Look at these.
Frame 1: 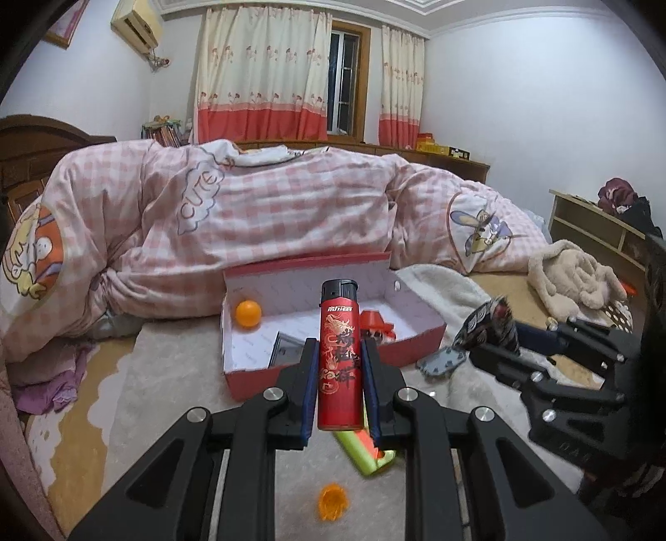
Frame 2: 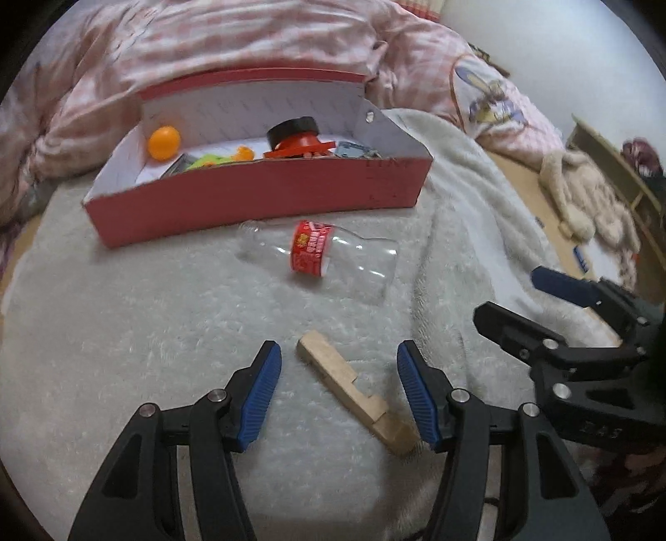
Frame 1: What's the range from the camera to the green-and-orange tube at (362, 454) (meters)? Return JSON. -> {"answer_m": 0.189}
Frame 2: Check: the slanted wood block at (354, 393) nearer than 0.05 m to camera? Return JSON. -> {"answer": false}
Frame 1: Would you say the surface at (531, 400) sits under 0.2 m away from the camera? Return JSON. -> {"answer": true}
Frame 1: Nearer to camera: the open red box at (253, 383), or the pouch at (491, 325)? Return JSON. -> {"answer": "pouch"}
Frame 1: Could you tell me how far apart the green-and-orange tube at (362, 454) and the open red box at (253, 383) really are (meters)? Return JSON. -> {"answer_m": 0.130}
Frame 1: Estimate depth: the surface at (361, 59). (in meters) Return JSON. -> {"answer_m": 2.086}
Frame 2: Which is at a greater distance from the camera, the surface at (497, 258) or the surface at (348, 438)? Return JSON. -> {"answer": "surface at (497, 258)"}
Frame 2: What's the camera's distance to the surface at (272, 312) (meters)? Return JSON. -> {"answer_m": 0.138}
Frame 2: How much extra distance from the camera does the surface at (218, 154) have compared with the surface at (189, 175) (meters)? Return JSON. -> {"answer_m": 0.104}
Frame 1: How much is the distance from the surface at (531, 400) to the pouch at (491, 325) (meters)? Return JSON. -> {"answer_m": 0.055}
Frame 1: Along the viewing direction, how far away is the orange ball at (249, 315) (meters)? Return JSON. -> {"answer_m": 0.352}
